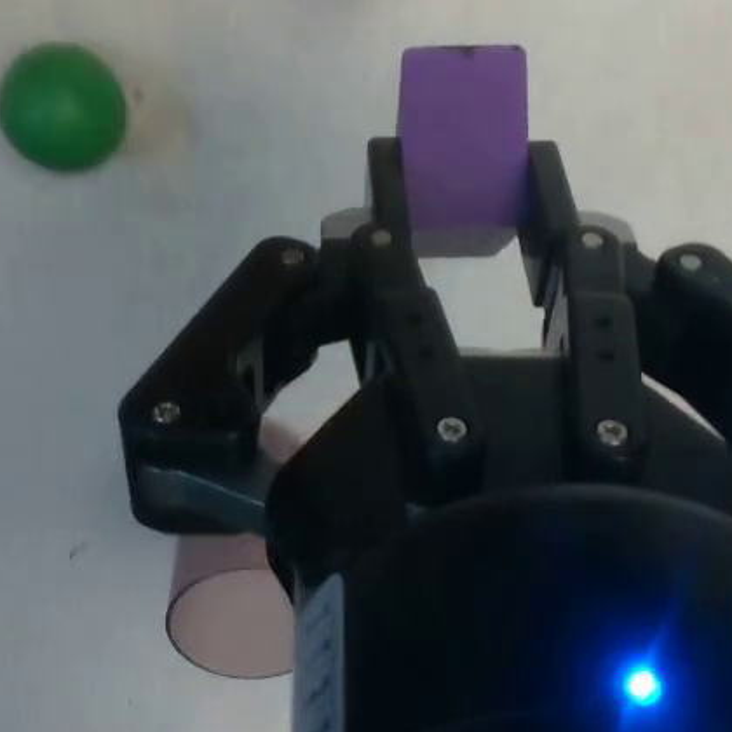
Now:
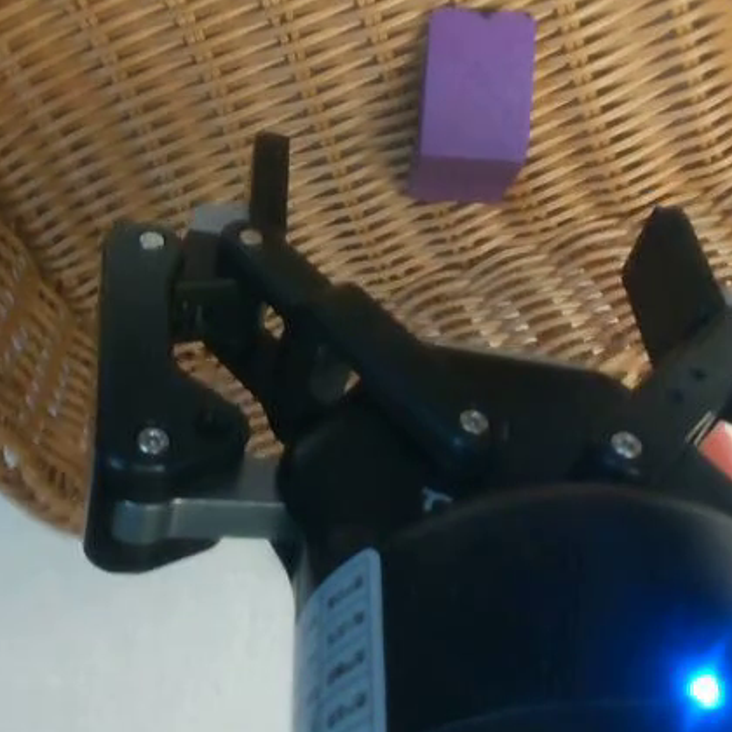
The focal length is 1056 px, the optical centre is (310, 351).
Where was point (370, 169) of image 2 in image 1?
out of view
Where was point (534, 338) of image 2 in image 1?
out of view
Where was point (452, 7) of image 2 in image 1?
out of view
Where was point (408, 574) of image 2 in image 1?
on the gripper
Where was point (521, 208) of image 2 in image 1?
out of view
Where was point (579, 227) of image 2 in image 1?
out of view
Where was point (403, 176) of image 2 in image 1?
out of view
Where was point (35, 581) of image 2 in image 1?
out of view
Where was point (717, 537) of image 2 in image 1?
on the gripper
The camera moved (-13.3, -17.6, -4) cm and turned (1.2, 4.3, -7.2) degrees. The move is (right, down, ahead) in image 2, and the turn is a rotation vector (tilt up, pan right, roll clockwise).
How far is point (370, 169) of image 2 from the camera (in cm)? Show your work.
In image 1: out of view, so can't triangulate
Depth by eye ~ 32.7 cm
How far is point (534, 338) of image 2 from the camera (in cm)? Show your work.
In image 1: out of view, so can't triangulate
Depth by eye ~ 32.9 cm
